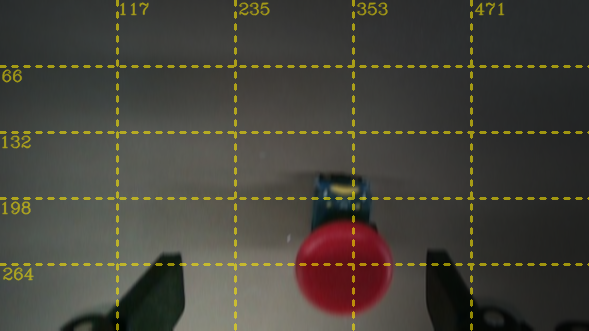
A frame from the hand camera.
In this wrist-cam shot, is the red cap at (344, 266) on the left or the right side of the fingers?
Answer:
right
